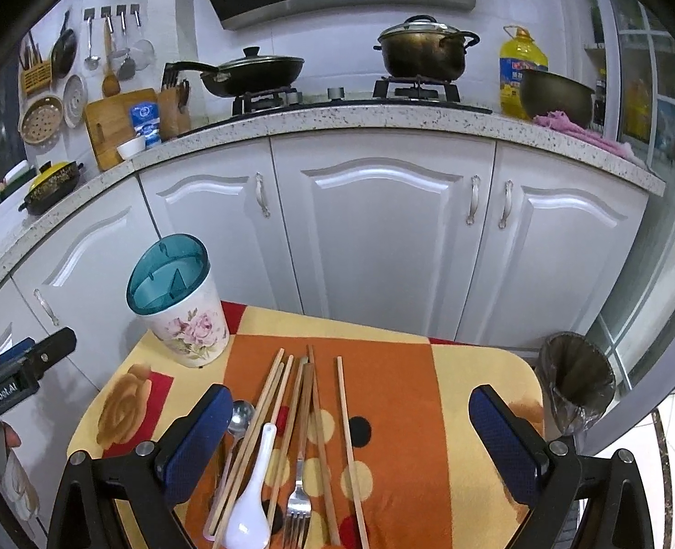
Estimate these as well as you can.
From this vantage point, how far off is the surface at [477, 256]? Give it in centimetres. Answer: 57.2 cm
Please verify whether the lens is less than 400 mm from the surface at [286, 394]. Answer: Yes
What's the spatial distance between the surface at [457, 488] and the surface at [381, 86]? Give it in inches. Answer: 33.8 in
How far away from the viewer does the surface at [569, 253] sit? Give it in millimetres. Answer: 489 mm
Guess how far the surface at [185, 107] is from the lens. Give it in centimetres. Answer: 84.9 cm
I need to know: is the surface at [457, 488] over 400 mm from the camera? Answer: No
